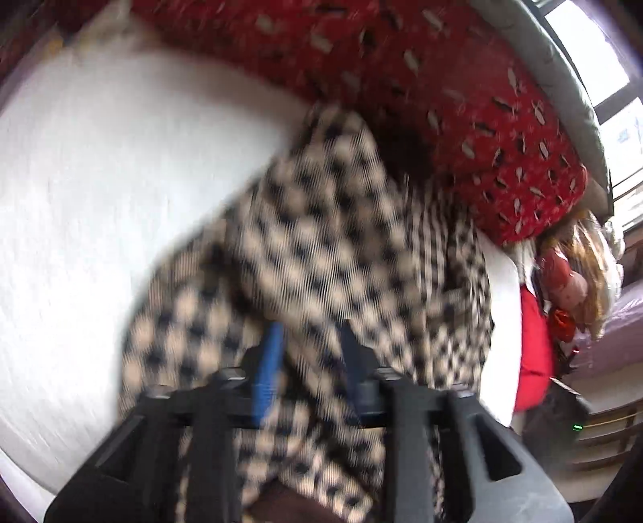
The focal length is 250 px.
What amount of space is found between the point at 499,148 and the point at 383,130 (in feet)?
0.724

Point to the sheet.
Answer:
(101, 193)

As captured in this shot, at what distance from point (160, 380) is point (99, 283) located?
0.289ft

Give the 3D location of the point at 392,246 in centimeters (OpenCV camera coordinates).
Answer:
(7.0, -1.7, 20.9)

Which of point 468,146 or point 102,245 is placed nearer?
point 102,245

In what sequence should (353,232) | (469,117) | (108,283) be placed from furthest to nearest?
(469,117)
(353,232)
(108,283)

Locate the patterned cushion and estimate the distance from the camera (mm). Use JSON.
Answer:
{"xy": [422, 81], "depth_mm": 272}

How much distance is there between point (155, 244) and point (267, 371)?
0.474 ft

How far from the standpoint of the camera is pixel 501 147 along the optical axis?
1.000ft

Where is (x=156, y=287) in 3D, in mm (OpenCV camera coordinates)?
(-113, 16, 155)

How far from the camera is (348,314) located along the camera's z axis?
0.185 m

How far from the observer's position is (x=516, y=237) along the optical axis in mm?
469

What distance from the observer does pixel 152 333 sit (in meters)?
0.143

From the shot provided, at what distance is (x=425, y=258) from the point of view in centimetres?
26.1

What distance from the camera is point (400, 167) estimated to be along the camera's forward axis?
311mm

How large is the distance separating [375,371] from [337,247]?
0.126 metres

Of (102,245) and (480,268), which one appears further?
(480,268)

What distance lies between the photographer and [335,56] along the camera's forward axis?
0.275 metres

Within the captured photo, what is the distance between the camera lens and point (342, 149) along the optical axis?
19.9 centimetres
